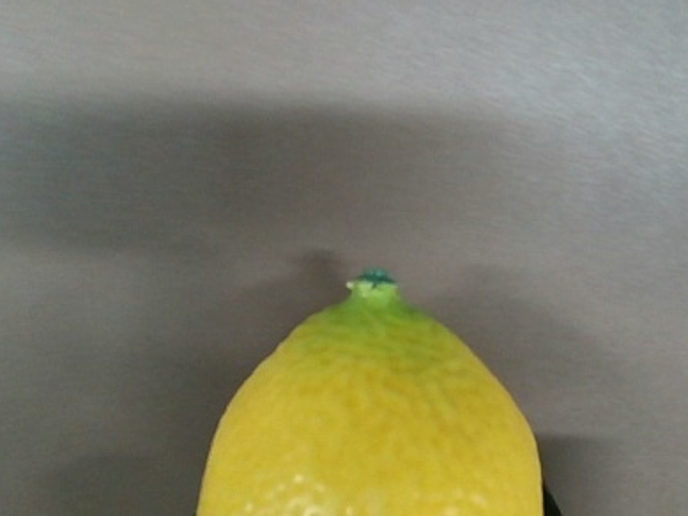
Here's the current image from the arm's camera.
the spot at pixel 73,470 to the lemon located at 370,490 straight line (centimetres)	9.7
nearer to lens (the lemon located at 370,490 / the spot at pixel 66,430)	lemon located at 370,490
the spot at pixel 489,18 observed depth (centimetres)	13.7
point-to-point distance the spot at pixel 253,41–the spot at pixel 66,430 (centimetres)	9.8
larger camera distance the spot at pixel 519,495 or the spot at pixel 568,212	spot at pixel 568,212
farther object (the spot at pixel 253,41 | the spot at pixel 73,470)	spot at pixel 73,470
